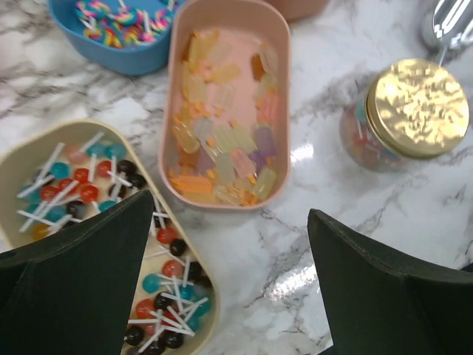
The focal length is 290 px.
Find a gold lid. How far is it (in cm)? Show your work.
Location: (417, 115)
Opposite edges: (381, 73), (454, 146)
Apparent size = √((454 − 381)² + (146 − 73)²) = 103 px
Actual size ≈ 8.1 cm
Distance from the camera = focal length × actual size ÷ apparent size = 290 × 8.1 ÷ 103 = 22.8 cm
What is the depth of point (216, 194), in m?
0.243
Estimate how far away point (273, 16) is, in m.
0.261
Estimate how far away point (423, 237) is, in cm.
27.6
